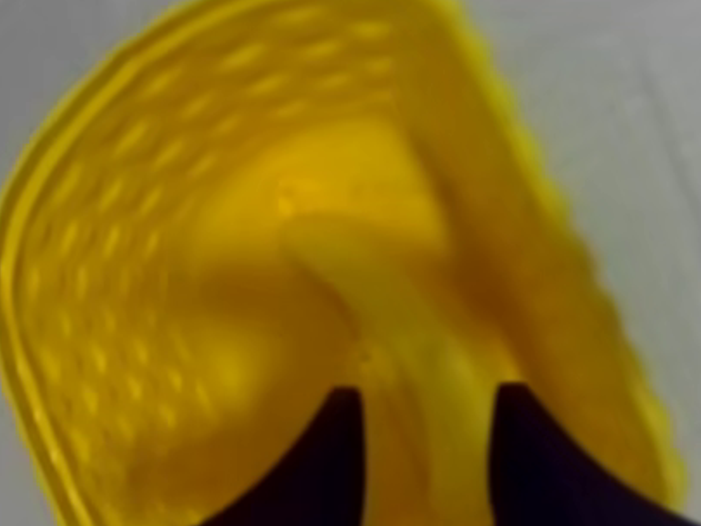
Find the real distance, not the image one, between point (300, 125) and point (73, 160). About 95 mm
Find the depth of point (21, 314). About 228 mm
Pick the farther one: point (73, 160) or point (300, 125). Point (300, 125)
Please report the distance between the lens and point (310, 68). About 238 mm
